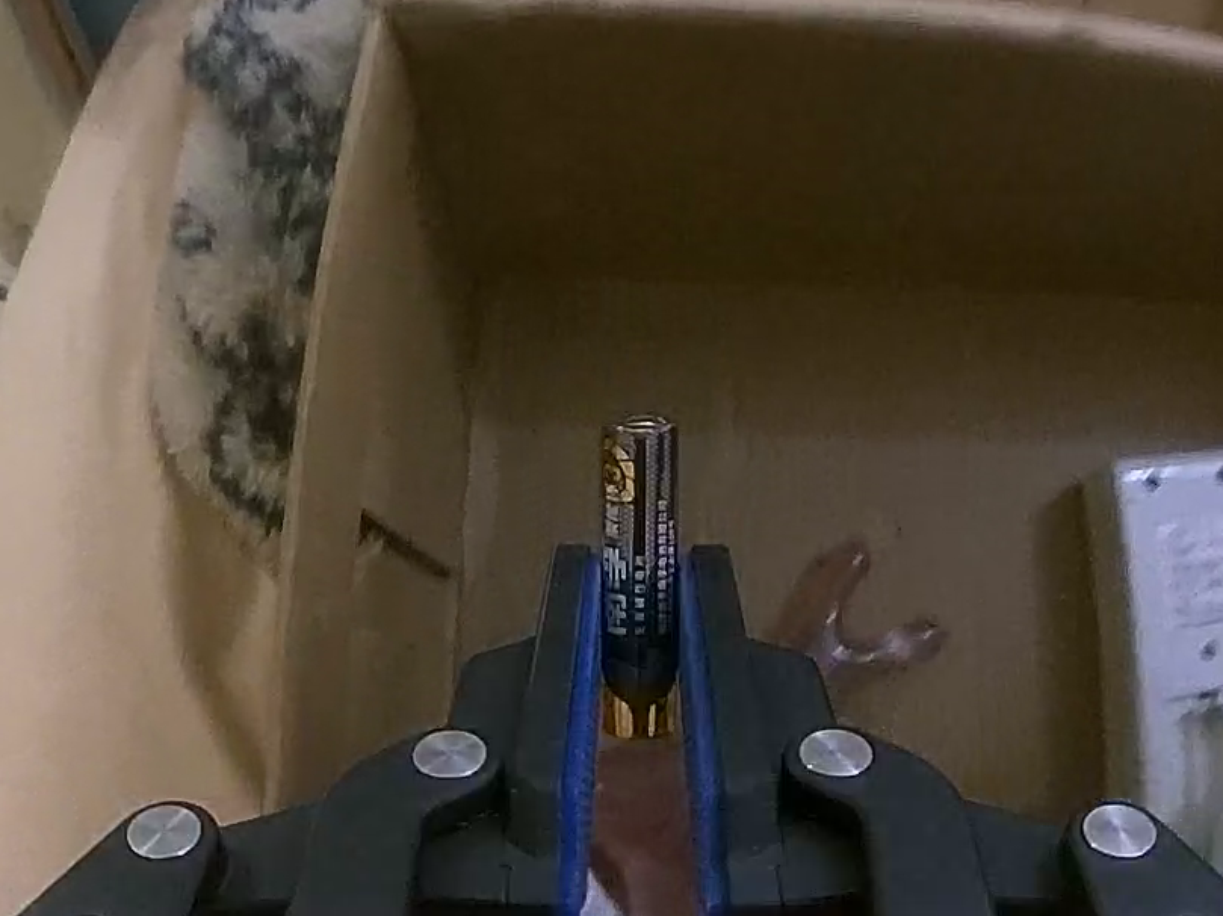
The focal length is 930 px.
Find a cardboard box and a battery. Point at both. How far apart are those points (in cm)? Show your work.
Cardboard box: at (407, 238), depth ≈ 16.9 cm
Battery: at (637, 540), depth ≈ 11.5 cm
Difference in the image plane ≈ 6.1 cm
Depth difference = 16.9 - 11.5 = 5.4 cm
Total distance = √(difference in the image plane² + depth difference²) = √(6.1² + 5.4²) = 8.1 cm
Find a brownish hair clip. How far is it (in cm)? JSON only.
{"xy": [827, 590], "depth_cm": 21.4}
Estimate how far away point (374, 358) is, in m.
0.151
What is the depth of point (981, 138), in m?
0.179
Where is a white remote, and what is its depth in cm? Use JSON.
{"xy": [1193, 600], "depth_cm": 19.2}
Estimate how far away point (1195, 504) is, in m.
0.201
